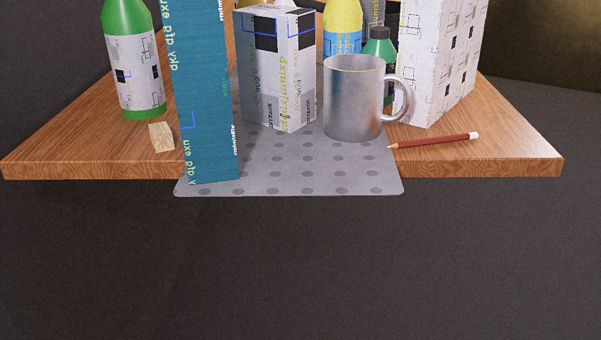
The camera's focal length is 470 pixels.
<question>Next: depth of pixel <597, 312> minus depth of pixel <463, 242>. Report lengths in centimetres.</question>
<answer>approx. -30.6 cm</answer>
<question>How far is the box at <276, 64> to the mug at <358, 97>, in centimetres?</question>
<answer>approx. 11.9 cm</answer>
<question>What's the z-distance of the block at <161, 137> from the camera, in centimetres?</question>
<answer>approx. 61.6 cm</answer>
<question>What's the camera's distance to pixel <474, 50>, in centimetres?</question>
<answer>approx. 74.8 cm</answer>
